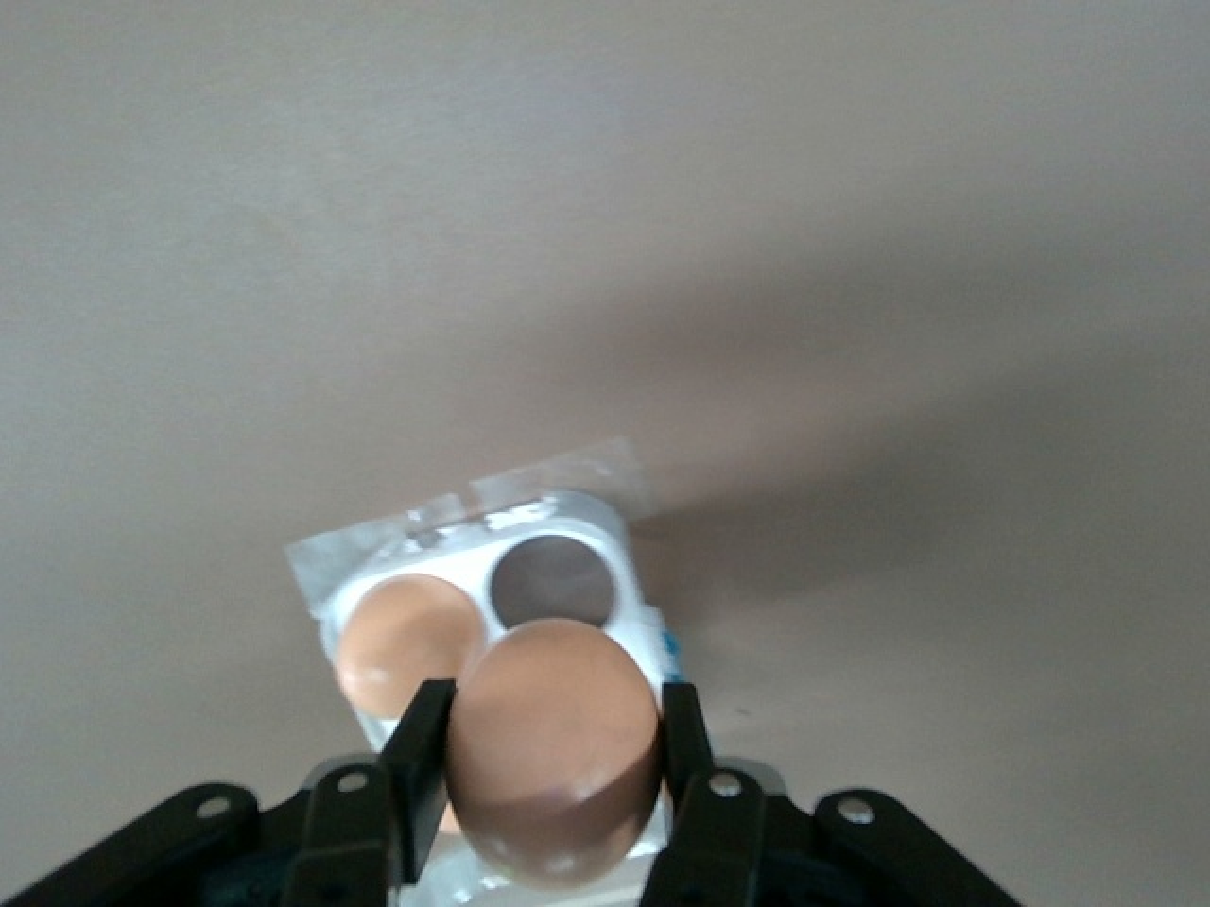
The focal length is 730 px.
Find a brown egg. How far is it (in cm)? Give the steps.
Pixel: (413, 632)
Opposite edges: (338, 685), (467, 596)
Apparent span = √((467 - 338)² + (685 - 596)²) = 157 px
True span ≈ 4.7 cm
Distance from the camera = focal length × true span / apparent span = 730 × 4.7 / 157 = 21.9 cm
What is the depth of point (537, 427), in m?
0.25
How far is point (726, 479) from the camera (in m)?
0.25
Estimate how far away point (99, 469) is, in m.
0.25
